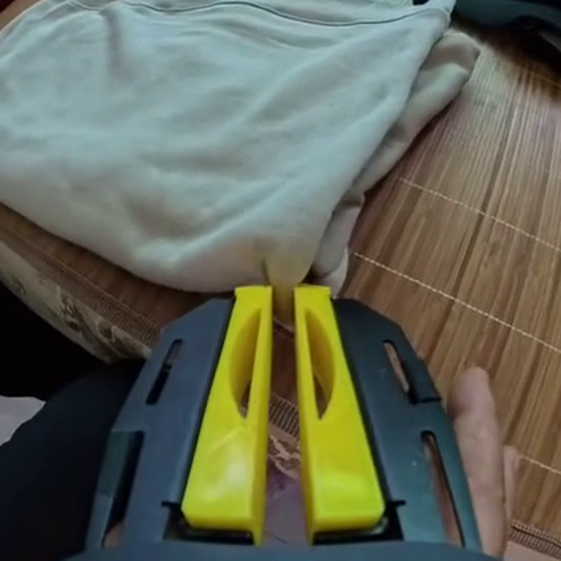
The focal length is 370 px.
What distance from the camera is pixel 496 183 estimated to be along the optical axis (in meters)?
0.250

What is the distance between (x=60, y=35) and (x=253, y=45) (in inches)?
11.62

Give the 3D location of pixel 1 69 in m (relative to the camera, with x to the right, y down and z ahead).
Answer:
(-0.369, -0.285, 0.368)

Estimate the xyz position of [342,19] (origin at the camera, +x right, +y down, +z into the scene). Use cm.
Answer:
(5.9, -26.1, 31.6)

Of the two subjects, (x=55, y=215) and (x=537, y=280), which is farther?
(x=55, y=215)

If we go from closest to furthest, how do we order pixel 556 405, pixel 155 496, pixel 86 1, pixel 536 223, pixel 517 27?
pixel 155 496 → pixel 556 405 → pixel 536 223 → pixel 517 27 → pixel 86 1

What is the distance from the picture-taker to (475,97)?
11.44 inches

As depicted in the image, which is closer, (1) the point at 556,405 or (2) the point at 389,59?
(1) the point at 556,405

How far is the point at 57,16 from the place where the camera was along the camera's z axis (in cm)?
40.7

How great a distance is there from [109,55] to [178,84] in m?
0.128

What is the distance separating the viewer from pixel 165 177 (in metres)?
0.256

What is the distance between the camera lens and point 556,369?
18.9 centimetres

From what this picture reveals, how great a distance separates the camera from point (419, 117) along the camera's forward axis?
0.871ft

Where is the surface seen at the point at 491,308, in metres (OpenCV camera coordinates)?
(0.135, 0.016, 0.214)

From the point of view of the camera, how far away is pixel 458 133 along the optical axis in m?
0.275

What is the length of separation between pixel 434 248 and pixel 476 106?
16.1 centimetres

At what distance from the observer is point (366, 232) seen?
24.9 centimetres

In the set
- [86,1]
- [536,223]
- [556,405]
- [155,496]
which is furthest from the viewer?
[86,1]

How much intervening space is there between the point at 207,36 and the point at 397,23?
184 mm

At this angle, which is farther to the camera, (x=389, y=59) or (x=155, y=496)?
(x=389, y=59)

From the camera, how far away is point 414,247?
0.239 meters

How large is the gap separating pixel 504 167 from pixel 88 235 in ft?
1.077

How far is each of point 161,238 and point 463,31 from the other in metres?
0.390
